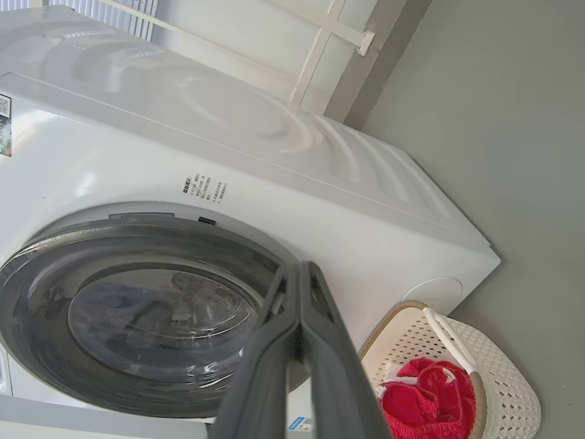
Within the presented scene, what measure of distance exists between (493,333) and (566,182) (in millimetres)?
228

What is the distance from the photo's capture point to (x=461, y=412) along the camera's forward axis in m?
0.423

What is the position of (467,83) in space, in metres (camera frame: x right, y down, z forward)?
(0.343, -0.266, 0.651)

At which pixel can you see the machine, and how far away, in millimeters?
(194,143), 383 millimeters

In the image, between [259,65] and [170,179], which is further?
[259,65]

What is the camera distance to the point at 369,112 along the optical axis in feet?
3.354

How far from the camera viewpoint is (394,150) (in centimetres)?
72.9

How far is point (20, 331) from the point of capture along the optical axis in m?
0.424

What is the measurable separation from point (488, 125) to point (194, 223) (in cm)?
52.2

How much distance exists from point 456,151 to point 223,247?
493 millimetres

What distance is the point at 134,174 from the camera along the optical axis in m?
0.363

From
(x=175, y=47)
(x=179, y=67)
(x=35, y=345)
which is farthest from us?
(x=175, y=47)

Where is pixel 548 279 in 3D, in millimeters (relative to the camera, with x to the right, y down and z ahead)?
(326, 77, 425)

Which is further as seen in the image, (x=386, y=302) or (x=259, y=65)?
(x=259, y=65)

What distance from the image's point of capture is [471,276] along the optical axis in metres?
0.505

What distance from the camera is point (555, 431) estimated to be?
372mm

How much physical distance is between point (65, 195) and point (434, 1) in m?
0.935

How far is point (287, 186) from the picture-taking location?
394 millimetres
